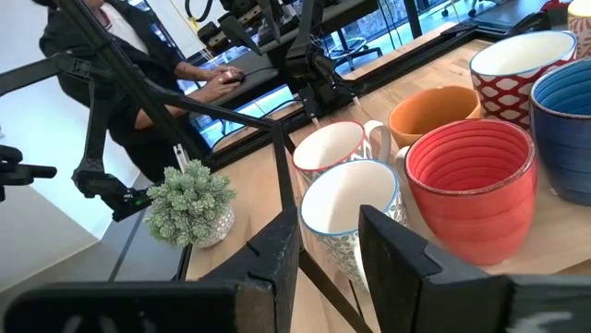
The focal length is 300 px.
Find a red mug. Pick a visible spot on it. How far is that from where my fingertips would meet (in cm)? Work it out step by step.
Where the fingertips would meet: at (329, 218), depth ≈ 10.9 cm
Red mug: at (468, 166), depth ≈ 26.9 cm
Ahead = object depth − fingertip depth = 26.9 − 10.9 = 16.0 cm
Right of the fingertips ≈ 14.0 cm
Down from the fingertips ≈ -1.9 cm
Distance = √(ahead² + right² + down²) = √(16.0² + 14.0² + (-1.9)²) = 21.3 cm
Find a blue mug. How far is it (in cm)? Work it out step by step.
Location: (560, 91)
Edges: (560, 67), (560, 195)
Span in the image = 195 − 67 = 128 px
True span ≈ 11.4 cm
Depth = focal length × true span ÷ span in the image = 300 × 11.4 ÷ 128 = 26.7 cm
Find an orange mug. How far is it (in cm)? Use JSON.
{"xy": [441, 105], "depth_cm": 32.8}
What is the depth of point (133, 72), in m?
0.624
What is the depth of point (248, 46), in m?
0.513
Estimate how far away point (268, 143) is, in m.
0.749
